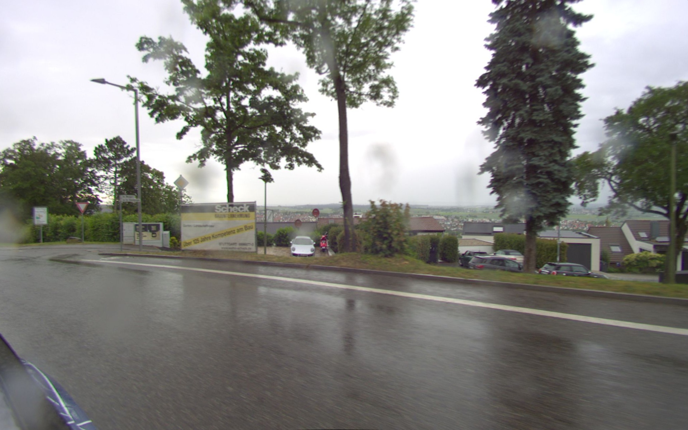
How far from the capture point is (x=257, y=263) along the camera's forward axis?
1056 centimetres

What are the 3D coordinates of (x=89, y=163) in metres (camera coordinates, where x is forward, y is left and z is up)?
(64.60, 45.01, 8.77)

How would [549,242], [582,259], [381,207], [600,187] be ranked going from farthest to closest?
[582,259] > [549,242] > [600,187] > [381,207]

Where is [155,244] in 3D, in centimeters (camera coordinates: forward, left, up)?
(2584, 1324, -217)

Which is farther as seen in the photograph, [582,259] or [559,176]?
[582,259]

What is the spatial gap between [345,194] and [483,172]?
6.66 metres

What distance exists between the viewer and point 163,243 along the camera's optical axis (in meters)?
26.1

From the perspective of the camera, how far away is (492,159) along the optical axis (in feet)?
42.5

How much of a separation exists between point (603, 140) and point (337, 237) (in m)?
16.4

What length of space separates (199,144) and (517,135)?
12729 millimetres

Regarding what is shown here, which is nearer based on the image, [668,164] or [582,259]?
[668,164]

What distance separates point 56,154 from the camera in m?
64.5

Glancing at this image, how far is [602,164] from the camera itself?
582 inches

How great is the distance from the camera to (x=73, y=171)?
58.7 m

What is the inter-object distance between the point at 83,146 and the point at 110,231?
42034 millimetres

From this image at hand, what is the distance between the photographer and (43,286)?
8.05 metres

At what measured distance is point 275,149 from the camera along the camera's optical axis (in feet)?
46.5

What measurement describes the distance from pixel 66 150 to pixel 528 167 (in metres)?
69.4

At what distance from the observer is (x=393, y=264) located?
27.9 ft

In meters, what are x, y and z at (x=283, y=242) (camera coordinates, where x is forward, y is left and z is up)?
(30.55, 4.74, -2.35)

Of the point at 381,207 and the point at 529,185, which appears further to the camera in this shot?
the point at 529,185

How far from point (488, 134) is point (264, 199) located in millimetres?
10408

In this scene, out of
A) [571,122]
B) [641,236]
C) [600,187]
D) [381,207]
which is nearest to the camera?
[381,207]
